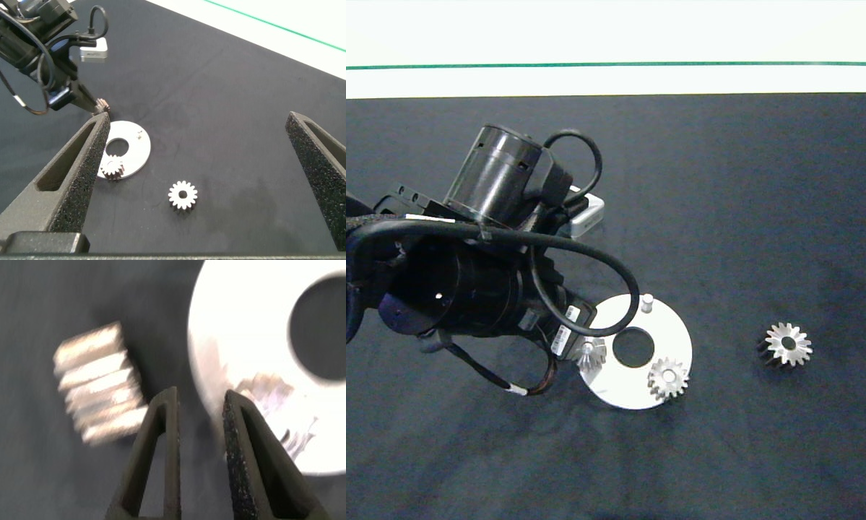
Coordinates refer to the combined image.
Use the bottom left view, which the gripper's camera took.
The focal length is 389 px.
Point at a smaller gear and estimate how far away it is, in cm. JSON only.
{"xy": [98, 383], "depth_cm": 16.4}
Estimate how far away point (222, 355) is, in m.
0.18
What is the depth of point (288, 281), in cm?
16.8
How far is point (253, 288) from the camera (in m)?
0.17
